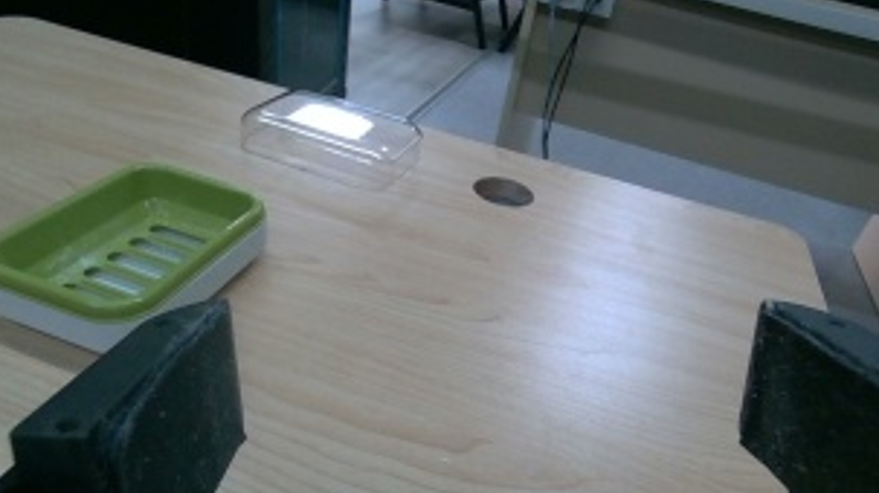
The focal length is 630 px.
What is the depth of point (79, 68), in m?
0.576
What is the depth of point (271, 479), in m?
0.261
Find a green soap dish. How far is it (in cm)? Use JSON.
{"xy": [131, 250], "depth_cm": 35.3}
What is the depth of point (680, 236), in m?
0.490
